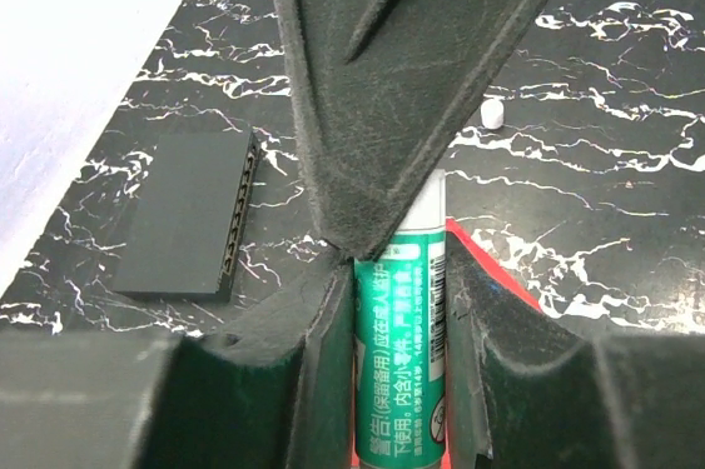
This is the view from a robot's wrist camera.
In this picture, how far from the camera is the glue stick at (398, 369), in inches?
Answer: 4.3 in
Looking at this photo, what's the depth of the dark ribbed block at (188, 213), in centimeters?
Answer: 49.2 cm
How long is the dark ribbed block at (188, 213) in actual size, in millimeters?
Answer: 160 mm
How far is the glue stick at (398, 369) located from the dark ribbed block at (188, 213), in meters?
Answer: 0.431 m
